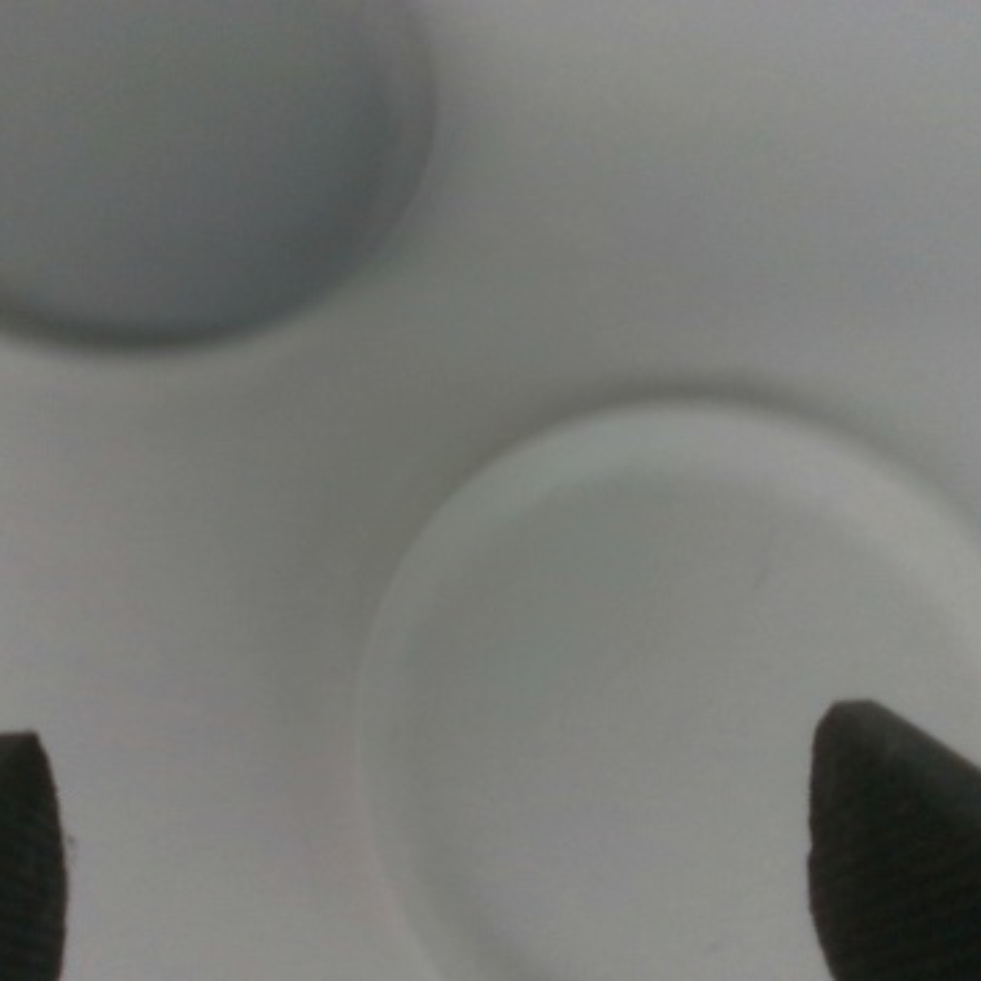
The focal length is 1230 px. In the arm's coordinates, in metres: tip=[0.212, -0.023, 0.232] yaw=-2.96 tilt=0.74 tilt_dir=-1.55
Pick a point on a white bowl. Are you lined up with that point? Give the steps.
White bowl: at (707, 679)
Going straight down, the gripper lands at: (316, 909)
Error right in the picture ≈ 0.108 m
Error up in the picture ≈ 0.058 m
Picture right, in the arm's axes = (cos(yaw), sin(yaw)) = (cos(-2.96), sin(-2.96)) = (-0.984, -0.181)
Picture up, in the arm's axes = (-sin(yaw), cos(yaw)) = (0.181, -0.984)
Move = error right × picture right + error up × picture up = 0.108 × (-0.984, -0.181) + 0.058 × (0.181, -0.984) = (-0.096, -0.077) m
Goal = tip + move = (0.212, -0.023) + (-0.096, -0.077) = (0.116, -0.100) m
Distance to move = √((-0.096)² + (-0.077)²) = 0.123 m
Lined up (within 0.02 m)? 0.123 ≥ 0.02, so no
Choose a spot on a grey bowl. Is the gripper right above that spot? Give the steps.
Grey bowl: at (115, 151)
Going straight down, the gripper lands at: (316, 909)
Error right in the picture ≈ -0.064 m
Error up in the picture ≈ 0.227 m
Picture right, in the arm's axes = (cos(yaw), sin(yaw)) = (cos(-2.96), sin(-2.96)) = (-0.984, -0.181)
Picture up, in the arm's axes = (-sin(yaw), cos(yaw)) = (0.181, -0.984)
Move = error right × picture right + error up × picture up = -0.064 × (-0.984, -0.181) + 0.227 × (0.181, -0.984) = (0.104, -0.212) m
Goal = tip + move = (0.212, -0.023) + (0.104, -0.212) = (0.316, -0.235) m
Distance to move = √(0.104² + (-0.212)²) = 0.236 m
Lined up (within 0.02 m)? 0.236 ≥ 0.02, so no
